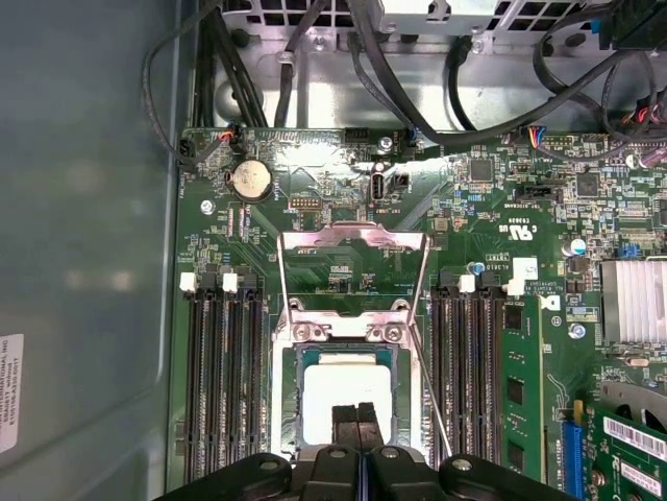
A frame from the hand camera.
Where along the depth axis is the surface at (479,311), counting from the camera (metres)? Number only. 0.211
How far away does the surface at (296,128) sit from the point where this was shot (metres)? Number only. 0.224
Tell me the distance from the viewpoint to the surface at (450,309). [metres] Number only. 0.213
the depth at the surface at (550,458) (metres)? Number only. 0.209
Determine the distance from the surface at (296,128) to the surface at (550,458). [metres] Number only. 0.217
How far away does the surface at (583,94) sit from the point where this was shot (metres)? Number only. 0.217
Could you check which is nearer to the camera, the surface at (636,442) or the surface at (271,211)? surface at (636,442)
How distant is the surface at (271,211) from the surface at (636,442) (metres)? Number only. 0.191
